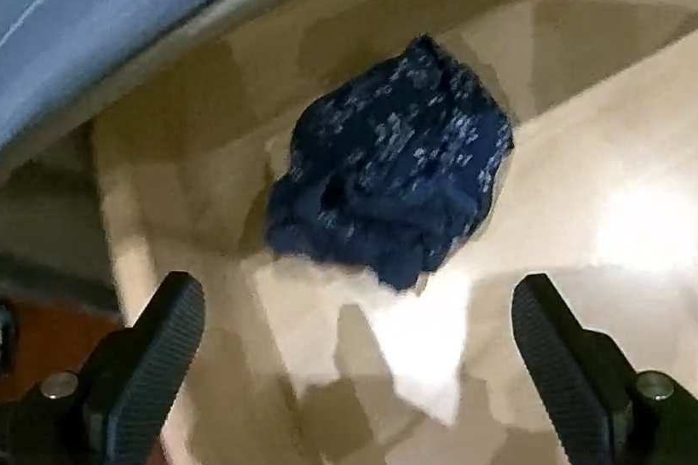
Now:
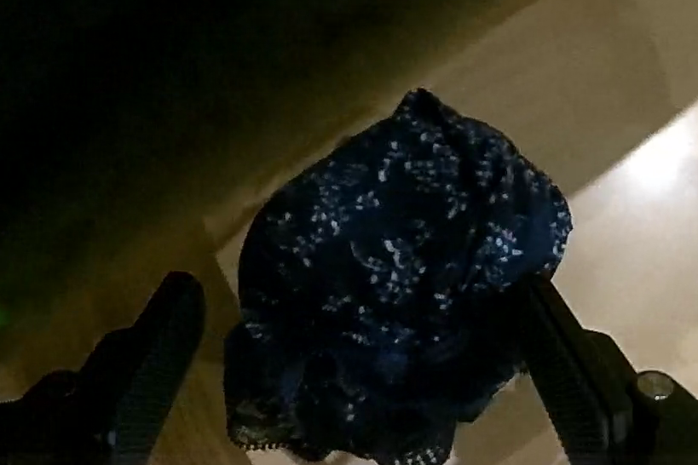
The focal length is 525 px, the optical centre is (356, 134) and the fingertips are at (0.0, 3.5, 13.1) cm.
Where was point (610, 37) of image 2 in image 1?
[560, 23]
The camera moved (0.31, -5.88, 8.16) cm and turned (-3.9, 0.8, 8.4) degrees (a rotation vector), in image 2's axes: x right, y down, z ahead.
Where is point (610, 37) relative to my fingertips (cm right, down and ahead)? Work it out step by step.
Same point in image 1: (560, 23)
Lens distortion: too large to triangulate
Depth by eye ≈ 14.8 cm
Right of the camera ≈ 7.9 cm
Down from the camera ≈ -3.0 cm
Offset = (right, down, depth) - fingertips = (7.9, -3.0, 14.8) - (0.0, 3.5, 13.1) = (7.9, -6.5, 1.7) cm
If I closed now, would that point be between the fingertips? no
